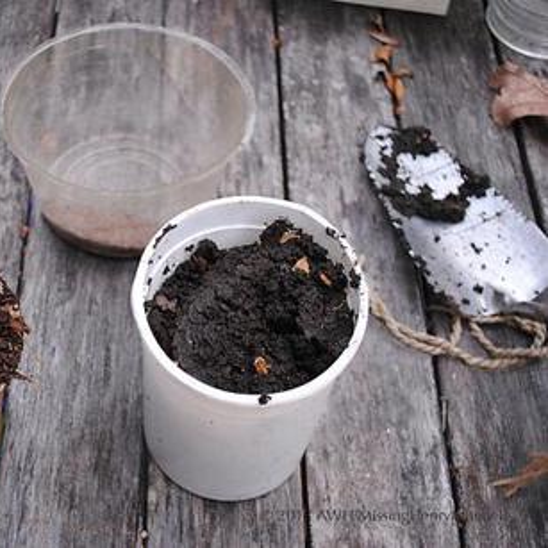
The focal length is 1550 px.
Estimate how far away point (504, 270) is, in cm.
67.9
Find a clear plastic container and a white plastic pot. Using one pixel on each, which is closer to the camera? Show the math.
Clear plastic container: pixel (124, 129), depth ≈ 73.5 cm
White plastic pot: pixel (204, 411), depth ≈ 57.3 cm
Depths: 57.3 < 73.5
Answer: white plastic pot
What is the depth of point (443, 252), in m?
0.68
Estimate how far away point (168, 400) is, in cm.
58.5
